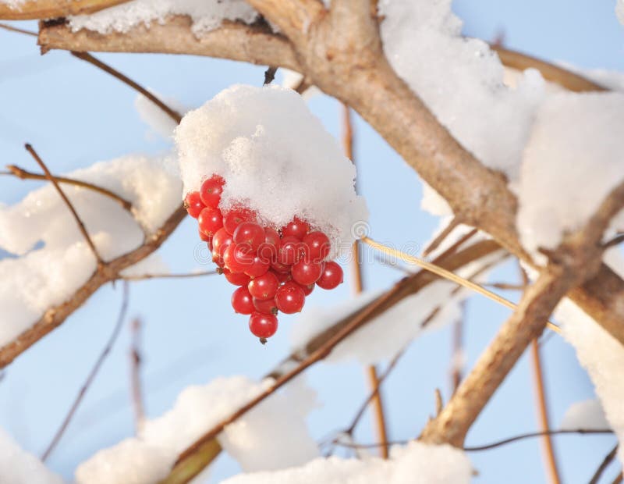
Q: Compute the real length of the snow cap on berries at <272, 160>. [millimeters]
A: Roughly 59 millimeters
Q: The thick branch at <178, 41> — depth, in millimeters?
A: Roughly 250 millimeters
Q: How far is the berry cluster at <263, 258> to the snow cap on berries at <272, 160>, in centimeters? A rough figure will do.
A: Roughly 3 centimeters
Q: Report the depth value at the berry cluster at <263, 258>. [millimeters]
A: Roughly 268 millimeters
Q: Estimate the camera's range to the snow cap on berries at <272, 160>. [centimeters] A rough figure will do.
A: Roughly 26 centimeters
